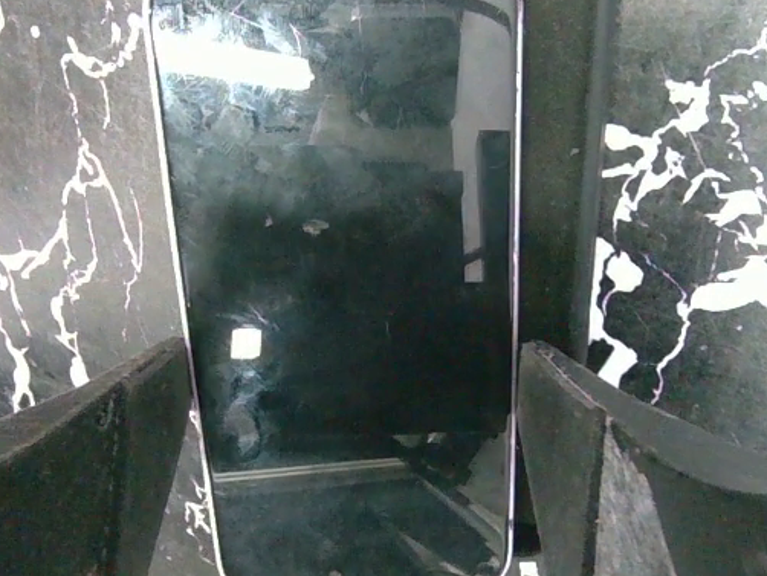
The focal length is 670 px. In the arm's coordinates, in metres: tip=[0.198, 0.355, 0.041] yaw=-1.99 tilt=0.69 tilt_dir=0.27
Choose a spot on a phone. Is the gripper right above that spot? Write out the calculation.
Phone: at (333, 49)
Going straight down, the gripper lands at: (351, 355)
Offset right in the image ≈ -0.001 m
Offset up in the image ≈ 0.065 m
Image right, in the arm's axes = (cos(yaw), sin(yaw)) = (cos(-1.99), sin(-1.99)) = (-0.407, -0.913)
Image up, in the arm's axes = (-sin(yaw), cos(yaw)) = (0.913, -0.407)
Move = offset right × image right + offset up × image up = -0.001 × (-0.407, -0.913) + 0.065 × (0.913, -0.407) = (0.060, -0.026) m
Goal = tip + move = (0.198, 0.355) + (0.060, -0.026) = (0.258, 0.329) m
Length of the move = √(0.060² + (-0.026)²) = 0.065 m
Lined up (within 0.02 m)? 0.065 ≥ 0.02, so no
